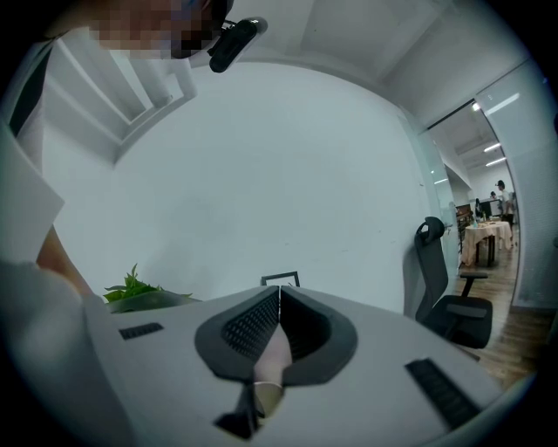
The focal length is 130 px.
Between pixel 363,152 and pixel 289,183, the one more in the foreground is pixel 289,183.
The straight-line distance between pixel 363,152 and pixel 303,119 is 39.0 cm.
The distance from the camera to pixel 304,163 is 56.2 cm.
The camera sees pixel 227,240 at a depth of 47.3 cm.
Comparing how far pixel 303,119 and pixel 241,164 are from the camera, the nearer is pixel 241,164.
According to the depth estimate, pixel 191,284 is 42.7 cm from the camera.
